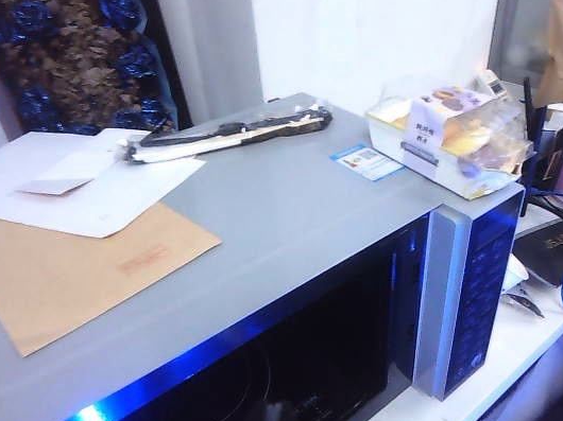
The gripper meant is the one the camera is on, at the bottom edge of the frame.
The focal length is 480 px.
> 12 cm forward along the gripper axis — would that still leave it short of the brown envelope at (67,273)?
Yes
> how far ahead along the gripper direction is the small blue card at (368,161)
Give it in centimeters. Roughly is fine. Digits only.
37
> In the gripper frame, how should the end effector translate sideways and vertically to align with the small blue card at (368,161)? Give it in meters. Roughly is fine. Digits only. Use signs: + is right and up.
[+0.05, -0.10]
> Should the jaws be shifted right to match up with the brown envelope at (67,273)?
No
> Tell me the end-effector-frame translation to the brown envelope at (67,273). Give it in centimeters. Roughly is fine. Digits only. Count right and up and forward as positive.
[-17, -12, +21]
